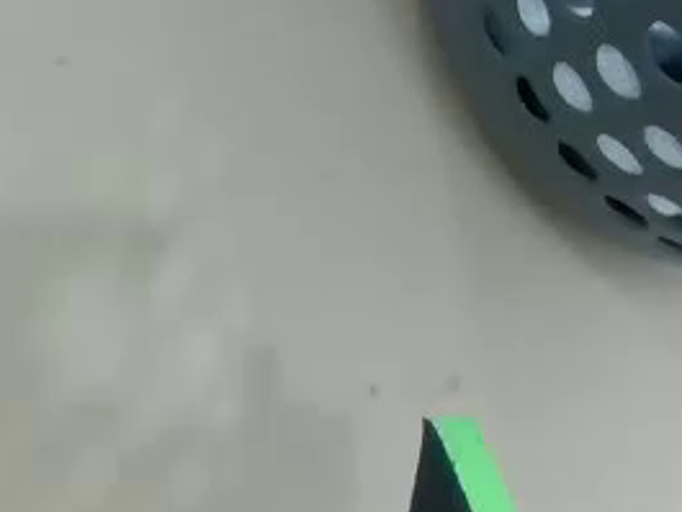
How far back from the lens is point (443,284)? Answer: roughly 10.8 inches
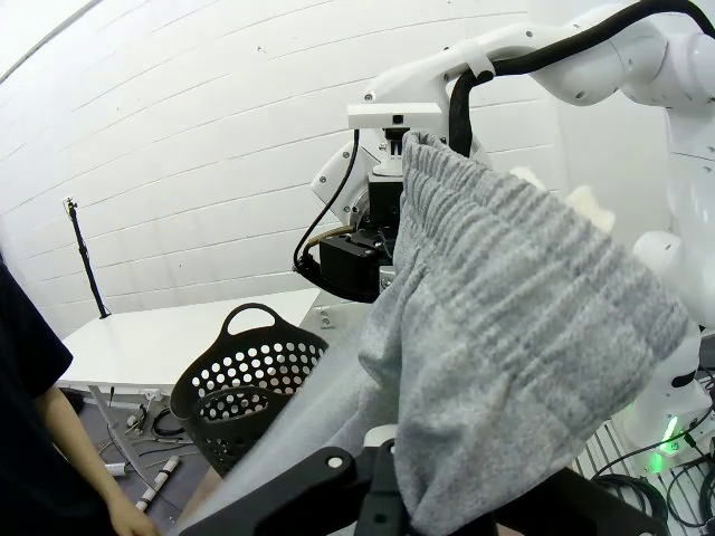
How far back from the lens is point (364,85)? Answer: roughly 62.5 inches
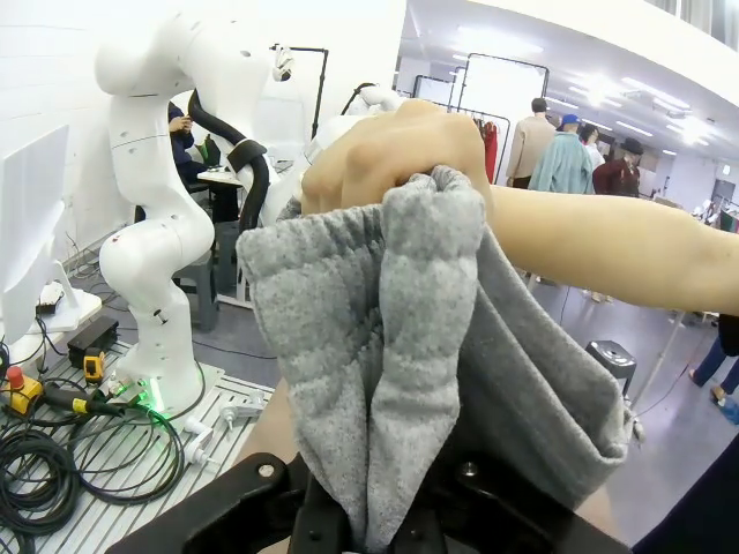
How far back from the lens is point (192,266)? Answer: roughly 83.7 inches
